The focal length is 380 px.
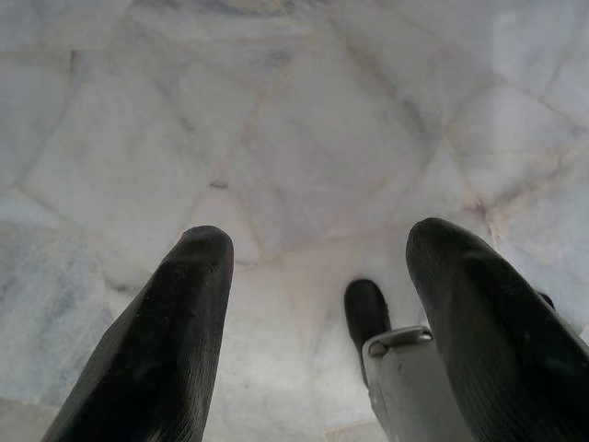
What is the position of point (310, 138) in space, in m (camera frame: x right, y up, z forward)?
(0.025, 0.147, 0.667)

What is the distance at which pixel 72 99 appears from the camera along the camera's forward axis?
705 millimetres

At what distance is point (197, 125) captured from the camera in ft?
2.235

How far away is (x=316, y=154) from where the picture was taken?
0.665 m

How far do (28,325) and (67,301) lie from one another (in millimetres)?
86

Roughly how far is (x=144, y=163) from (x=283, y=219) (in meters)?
0.277

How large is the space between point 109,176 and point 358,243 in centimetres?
47.1

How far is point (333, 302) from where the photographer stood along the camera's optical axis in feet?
2.137

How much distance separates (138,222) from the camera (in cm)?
68.1

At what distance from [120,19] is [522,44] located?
0.743m

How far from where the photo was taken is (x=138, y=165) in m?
0.686

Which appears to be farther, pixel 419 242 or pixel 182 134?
pixel 182 134

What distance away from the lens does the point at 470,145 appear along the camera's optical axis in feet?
2.142

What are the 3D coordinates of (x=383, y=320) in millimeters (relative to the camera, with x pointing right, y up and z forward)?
(142, -163, 611)

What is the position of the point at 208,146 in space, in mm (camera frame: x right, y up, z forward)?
(-160, 134, 678)

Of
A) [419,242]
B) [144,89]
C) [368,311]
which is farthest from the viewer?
[144,89]

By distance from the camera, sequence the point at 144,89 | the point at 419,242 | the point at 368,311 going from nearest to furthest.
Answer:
the point at 419,242
the point at 368,311
the point at 144,89

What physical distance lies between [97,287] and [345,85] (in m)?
0.581

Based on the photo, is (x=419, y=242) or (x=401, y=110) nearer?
(x=419, y=242)

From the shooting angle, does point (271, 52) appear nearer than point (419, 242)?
No

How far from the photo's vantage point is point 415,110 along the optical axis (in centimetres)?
66.1

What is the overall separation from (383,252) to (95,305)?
1.729ft

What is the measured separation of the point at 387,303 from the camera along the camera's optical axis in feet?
2.119
